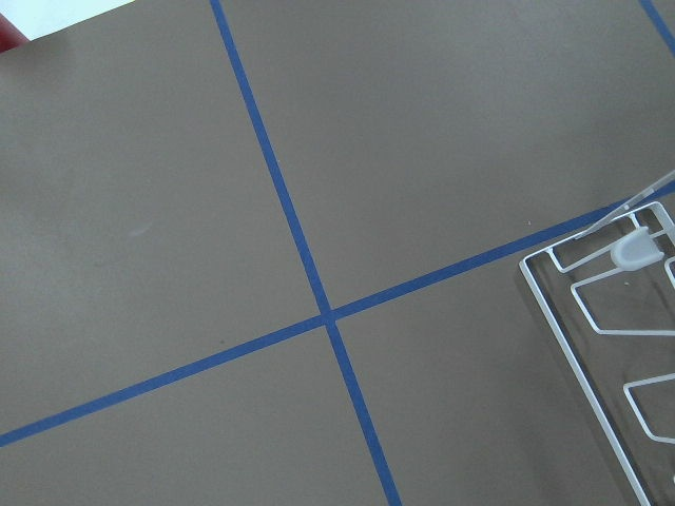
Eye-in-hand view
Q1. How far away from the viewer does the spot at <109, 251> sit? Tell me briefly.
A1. Around 46.9 cm.

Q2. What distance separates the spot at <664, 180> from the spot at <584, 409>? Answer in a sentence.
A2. The distance is about 19.1 cm.

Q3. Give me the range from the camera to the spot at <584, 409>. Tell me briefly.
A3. Close to 40.0 cm.

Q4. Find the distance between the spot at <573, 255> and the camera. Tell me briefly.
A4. Looks like 42.7 cm.

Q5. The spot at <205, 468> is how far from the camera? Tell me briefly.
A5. Looks like 41.7 cm.

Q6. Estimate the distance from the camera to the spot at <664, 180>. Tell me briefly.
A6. Maybe 36.6 cm.

